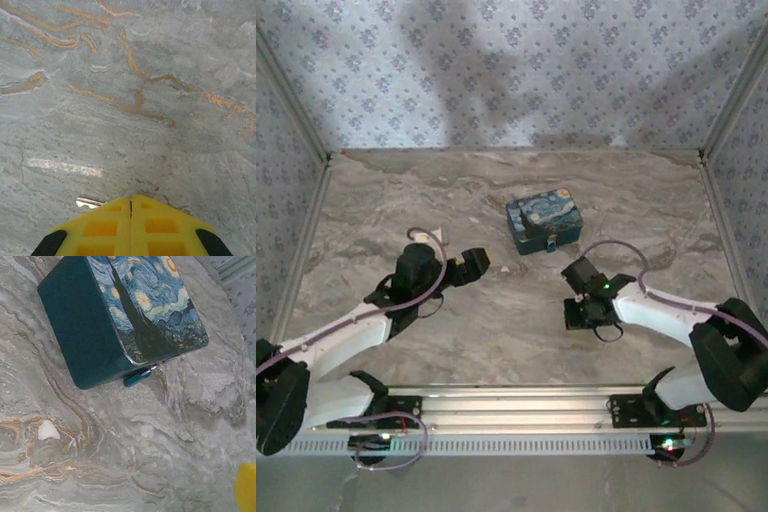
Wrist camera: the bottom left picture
The fingertips would draw level with the box at [95, 336] after a forward move of 6.7 inches.
